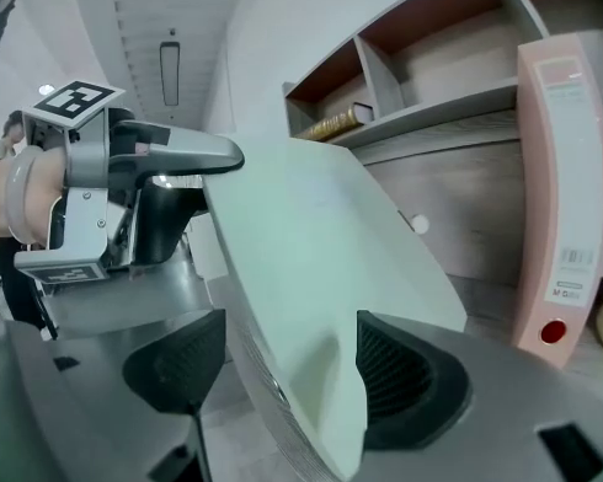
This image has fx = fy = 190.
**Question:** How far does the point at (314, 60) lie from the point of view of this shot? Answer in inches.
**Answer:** About 20.2 in.

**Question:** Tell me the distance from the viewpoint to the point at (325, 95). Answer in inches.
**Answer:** About 20.1 in.

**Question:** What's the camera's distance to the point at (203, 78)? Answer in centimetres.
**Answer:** About 186.2 cm.

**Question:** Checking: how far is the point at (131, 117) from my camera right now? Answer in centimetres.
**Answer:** About 8.6 cm.

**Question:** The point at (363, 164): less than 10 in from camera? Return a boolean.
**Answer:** False

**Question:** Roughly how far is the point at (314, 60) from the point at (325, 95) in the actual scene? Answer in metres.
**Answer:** About 0.188 m.

